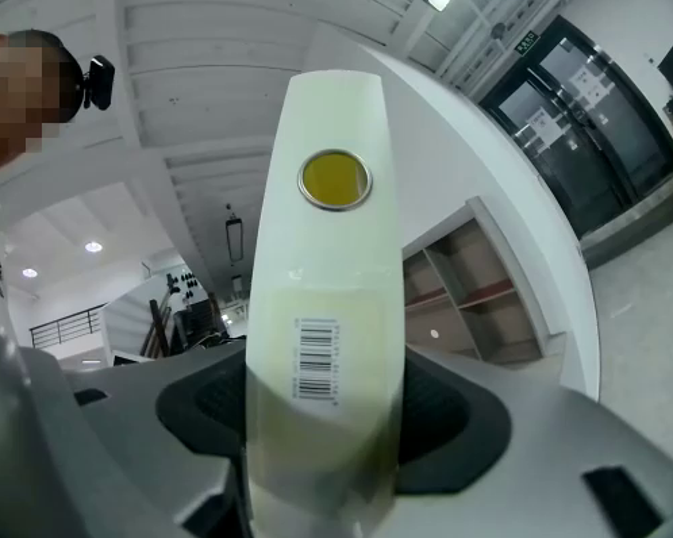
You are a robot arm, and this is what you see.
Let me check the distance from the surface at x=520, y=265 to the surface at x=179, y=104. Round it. Approximately 2.24 metres.
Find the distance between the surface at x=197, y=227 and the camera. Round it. Approximately 2.50 metres.
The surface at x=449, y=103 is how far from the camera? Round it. Approximately 0.86 metres.
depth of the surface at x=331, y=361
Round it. Approximately 0.08 metres.
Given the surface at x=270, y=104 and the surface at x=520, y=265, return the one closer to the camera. The surface at x=520, y=265.
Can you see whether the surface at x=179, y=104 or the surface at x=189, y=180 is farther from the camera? The surface at x=189, y=180.
